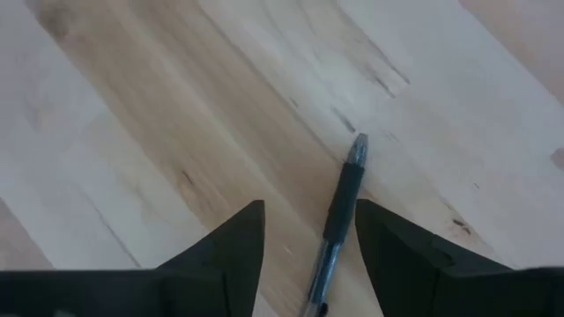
how far the black pen near (339,210) from gripper fingers
Measure in centimetres. Roughly is fine.

4 cm

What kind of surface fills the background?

A light wood-grain surface

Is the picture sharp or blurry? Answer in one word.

Blurry

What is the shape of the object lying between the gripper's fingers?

It is long, thin and straight, with a tapered tip.

